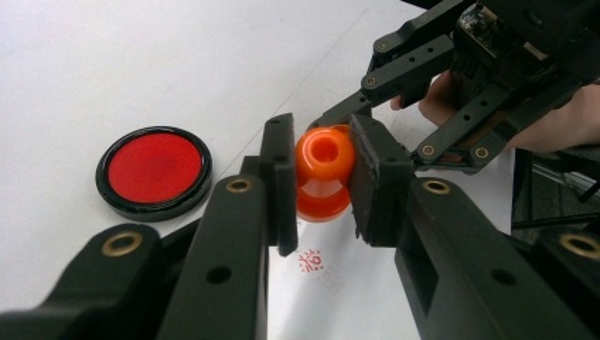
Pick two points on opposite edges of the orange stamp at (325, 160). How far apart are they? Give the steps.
True size ≈ 3.5 cm
Opposite edges: (325, 126), (325, 220)
Size in the image = 220 - 126 = 94 px
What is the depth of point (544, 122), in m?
0.162
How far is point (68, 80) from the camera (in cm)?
24.3
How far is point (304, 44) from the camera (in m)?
0.326
